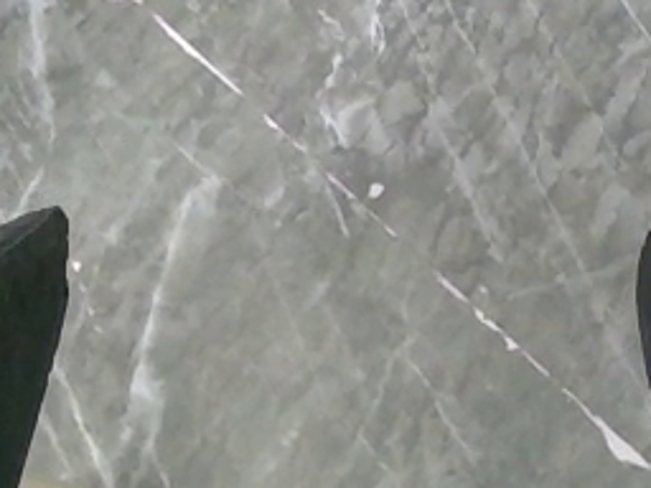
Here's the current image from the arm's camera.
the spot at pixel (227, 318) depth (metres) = 0.409
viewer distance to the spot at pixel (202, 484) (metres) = 0.390
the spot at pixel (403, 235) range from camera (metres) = 0.412
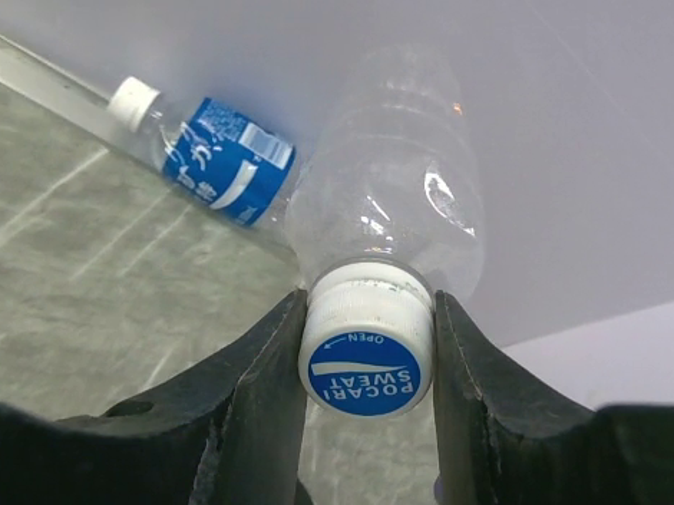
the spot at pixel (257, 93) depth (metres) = 0.355
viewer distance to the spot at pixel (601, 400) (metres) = 0.405
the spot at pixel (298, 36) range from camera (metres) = 0.311
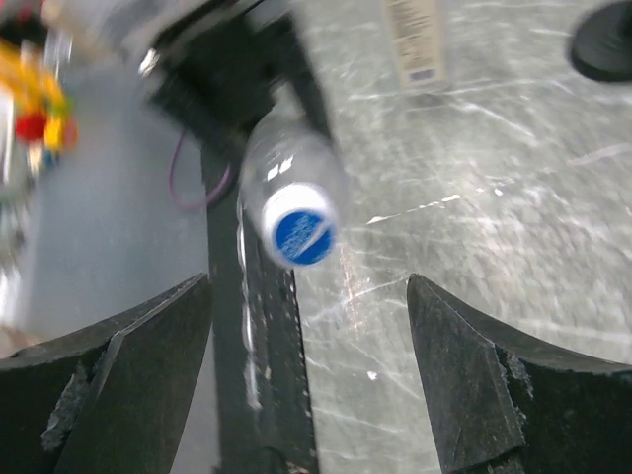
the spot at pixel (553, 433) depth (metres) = 0.057
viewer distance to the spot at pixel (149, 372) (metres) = 0.096
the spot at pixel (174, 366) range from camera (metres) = 0.110
